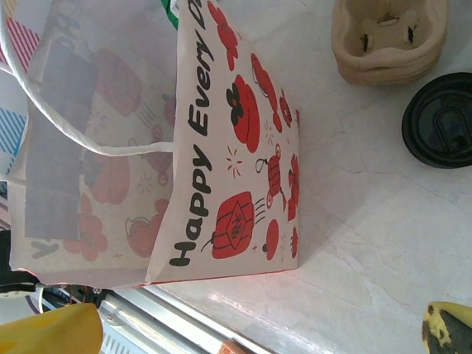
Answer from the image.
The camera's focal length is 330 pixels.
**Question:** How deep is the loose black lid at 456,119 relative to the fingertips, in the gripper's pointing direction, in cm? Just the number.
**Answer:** 25.9

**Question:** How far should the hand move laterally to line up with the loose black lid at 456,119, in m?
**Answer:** right: 0.200

